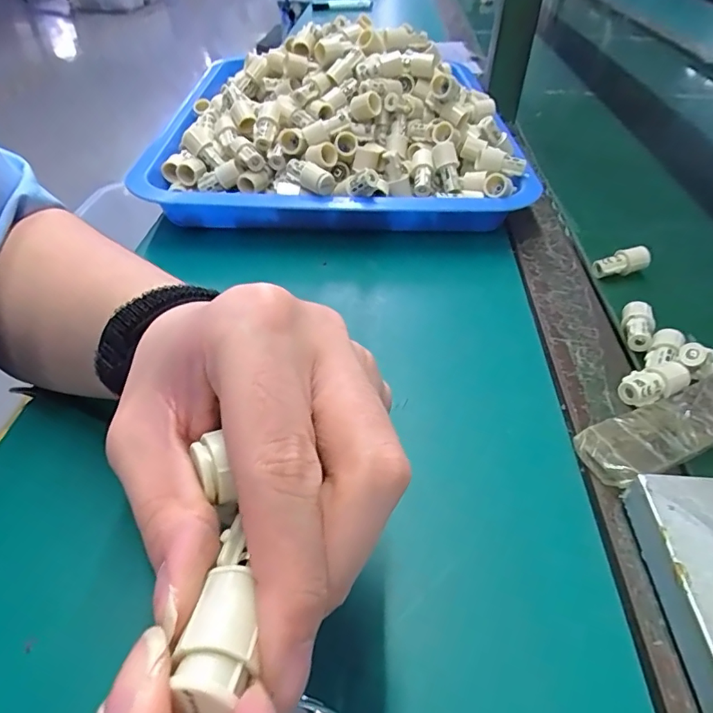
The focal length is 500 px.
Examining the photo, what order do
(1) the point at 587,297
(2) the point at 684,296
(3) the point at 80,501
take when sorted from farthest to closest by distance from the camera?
(2) the point at 684,296
(1) the point at 587,297
(3) the point at 80,501

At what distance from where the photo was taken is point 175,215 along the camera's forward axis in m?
0.415

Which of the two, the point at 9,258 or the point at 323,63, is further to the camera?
the point at 323,63

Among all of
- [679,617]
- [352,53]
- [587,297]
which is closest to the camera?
[679,617]

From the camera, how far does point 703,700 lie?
0.173 metres

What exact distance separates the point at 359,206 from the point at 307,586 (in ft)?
1.061

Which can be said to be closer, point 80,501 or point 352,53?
point 80,501

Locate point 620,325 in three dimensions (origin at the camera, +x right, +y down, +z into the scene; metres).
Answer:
(0.181, -0.021, 0.342)

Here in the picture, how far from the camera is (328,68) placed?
0.451 meters

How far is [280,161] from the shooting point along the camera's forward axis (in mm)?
412

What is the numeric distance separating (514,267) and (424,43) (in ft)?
0.745

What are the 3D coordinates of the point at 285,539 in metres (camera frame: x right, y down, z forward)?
(-0.015, 0.038, 0.105)

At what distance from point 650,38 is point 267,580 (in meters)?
1.393

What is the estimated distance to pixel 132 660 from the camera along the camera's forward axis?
0.091 metres

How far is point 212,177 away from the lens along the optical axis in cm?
42.2

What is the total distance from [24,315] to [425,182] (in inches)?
11.75

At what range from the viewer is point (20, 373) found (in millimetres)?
278

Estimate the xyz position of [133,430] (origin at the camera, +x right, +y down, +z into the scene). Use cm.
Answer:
(-6.3, 2.1, 14.2)

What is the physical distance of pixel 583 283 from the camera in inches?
14.64

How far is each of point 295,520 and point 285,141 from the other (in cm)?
37.7

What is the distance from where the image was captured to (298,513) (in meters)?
0.106

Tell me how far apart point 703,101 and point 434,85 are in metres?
0.687

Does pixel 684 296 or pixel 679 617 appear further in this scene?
pixel 684 296
